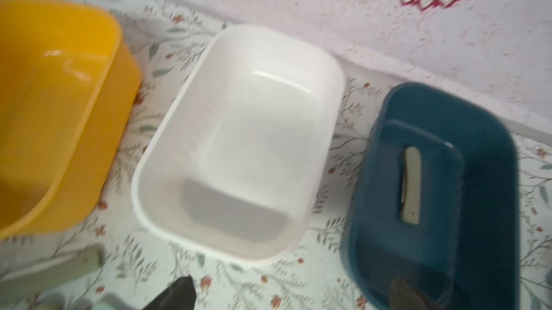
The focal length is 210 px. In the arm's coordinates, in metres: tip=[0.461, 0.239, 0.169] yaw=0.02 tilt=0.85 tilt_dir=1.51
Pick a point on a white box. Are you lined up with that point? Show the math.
White box: at (256, 136)
Spot straight below the gripper: (281, 273)
Offset right in the image ≈ -0.040 m
Offset up in the image ≈ 0.158 m
Image right, in the arm's axes = (cos(yaw), sin(yaw)) = (cos(0.02), sin(0.02)) = (1.000, 0.020)
Image up, in the arm's axes = (-sin(yaw), cos(yaw)) = (-0.020, 1.000)
Move = offset right × image right + offset up × image up = -0.040 × (1.000, 0.020) + 0.158 × (-0.020, 1.000) = (-0.043, 0.157) m
New position = tip + move = (0.461, 0.239) + (-0.043, 0.157) = (0.418, 0.396) m
Distance to move = √((-0.043)² + 0.157²) = 0.163 m
Lined up (within 0.02 m)? 0.163 ≥ 0.02, so no
